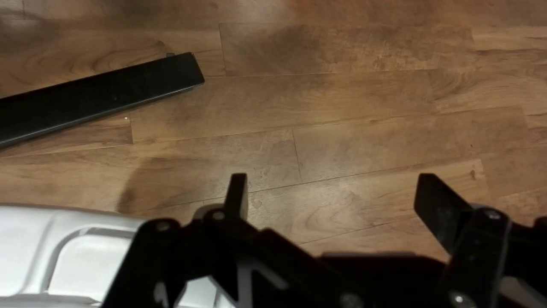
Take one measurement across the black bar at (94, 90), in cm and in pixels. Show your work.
True size ≈ 8.4 cm
Edges: (90, 76), (103, 116)
Apparent size = sqrt((103 - 90)^2 + (116 - 76)^2) = 42 px
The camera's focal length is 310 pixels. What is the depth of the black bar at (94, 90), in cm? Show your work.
Depth = focal length * true size / apparent size = 310 * 8.4 / 42 = 62.0 cm
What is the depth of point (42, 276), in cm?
15.0
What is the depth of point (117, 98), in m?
0.64
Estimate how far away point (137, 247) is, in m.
0.10
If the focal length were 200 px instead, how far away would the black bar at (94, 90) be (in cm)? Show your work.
Depth = focal length * true size / apparent size = 200 * 8.4 / 42 = 40.0 cm
